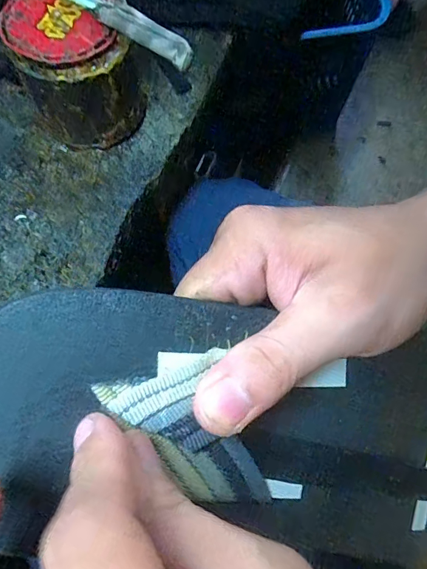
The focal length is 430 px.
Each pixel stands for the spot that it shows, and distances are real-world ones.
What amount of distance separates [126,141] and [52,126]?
80 mm

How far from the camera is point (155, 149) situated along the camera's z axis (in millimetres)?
444

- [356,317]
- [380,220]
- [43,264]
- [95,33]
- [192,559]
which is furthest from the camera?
[43,264]

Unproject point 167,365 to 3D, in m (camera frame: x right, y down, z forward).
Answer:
(-0.016, 0.028, 0.143)

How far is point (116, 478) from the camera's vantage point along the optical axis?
0.334ft

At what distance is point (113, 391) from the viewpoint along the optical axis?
0.133 m

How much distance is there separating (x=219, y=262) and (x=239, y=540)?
91 millimetres

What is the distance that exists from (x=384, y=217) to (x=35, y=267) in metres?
0.320

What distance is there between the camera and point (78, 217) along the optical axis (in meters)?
0.413

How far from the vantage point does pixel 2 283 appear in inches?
15.27

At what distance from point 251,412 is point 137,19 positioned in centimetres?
33.2

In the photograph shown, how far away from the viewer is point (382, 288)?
15.1 cm

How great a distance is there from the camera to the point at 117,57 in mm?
362

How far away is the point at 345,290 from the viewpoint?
0.146 metres

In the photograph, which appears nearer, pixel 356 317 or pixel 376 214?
pixel 356 317

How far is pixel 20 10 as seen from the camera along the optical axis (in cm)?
36.9

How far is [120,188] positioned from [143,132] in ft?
0.216

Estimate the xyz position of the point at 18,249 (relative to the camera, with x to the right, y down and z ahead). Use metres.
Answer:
(-0.186, -0.033, 0.398)

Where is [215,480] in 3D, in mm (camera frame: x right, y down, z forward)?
(1, 71, 150)

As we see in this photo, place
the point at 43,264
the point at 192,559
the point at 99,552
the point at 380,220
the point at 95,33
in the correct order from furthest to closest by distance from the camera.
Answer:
the point at 43,264 > the point at 95,33 > the point at 380,220 > the point at 192,559 > the point at 99,552

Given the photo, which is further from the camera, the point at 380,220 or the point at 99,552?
the point at 380,220

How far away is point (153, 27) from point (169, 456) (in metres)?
0.333

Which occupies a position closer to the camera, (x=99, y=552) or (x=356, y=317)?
(x=99, y=552)
